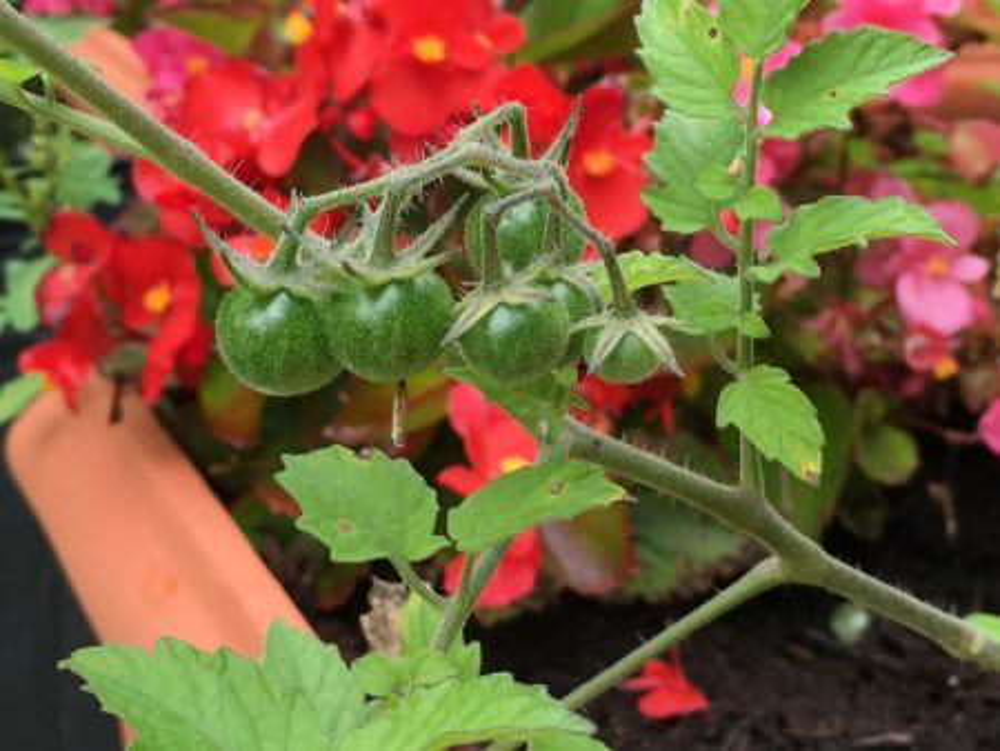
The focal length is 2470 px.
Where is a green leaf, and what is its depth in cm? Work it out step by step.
Position in the image: (843, 232)
Opposite edges: (754, 269), (927, 212)
Apparent size = √((927 - 754)² + (269 - 212)²) = 182 px
True size ≈ 3.1 cm
Distance = focal length × true size / apparent size = 2470 × 3.1 / 182 = 42.1 cm
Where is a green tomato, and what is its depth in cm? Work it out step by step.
Position in the image: (276, 341)
Opposite edges: (218, 307), (336, 376)
Apparent size = √((336 - 218)² + (376 - 307)²) = 137 px
True size ≈ 2.1 cm
Distance = focal length × true size / apparent size = 2470 × 2.1 / 137 = 37.9 cm
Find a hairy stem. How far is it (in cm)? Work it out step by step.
Position in the image: (745, 265)
Opposite edges: (745, 487), (758, 61)
Apparent size = √((758 - 745)² + (487 - 61)²) = 426 px
True size ≈ 7.5 cm
Distance = focal length × true size / apparent size = 2470 × 7.5 / 426 = 43.5 cm
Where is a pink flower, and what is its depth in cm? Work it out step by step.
Position in the image: (941, 274)
Opposite edges: (932, 329), (956, 203)
Apparent size = √((956 - 932)² + (329 - 203)²) = 128 px
True size ≈ 3.3 cm
Distance = focal length × true size / apparent size = 2470 × 3.3 / 128 = 63.7 cm
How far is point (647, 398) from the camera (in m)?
0.65
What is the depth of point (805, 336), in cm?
63.9
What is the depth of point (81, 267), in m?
0.67
